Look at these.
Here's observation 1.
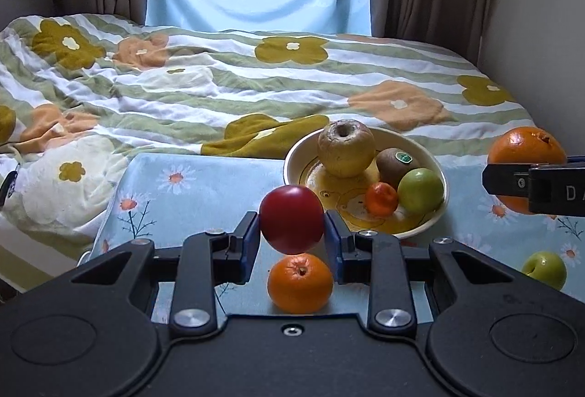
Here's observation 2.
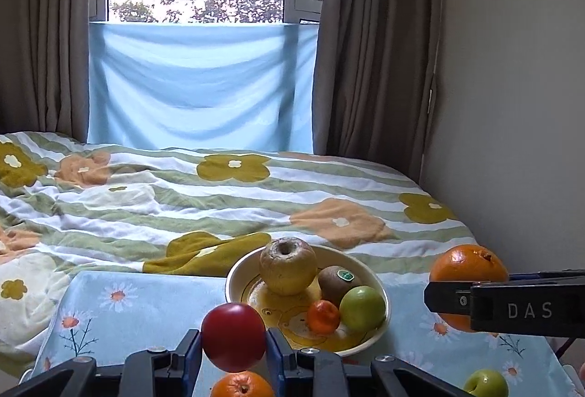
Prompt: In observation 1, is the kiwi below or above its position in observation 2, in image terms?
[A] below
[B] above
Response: [B] above

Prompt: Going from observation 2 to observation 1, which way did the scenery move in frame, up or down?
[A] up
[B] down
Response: [A] up

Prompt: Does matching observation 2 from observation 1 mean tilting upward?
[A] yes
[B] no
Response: [A] yes

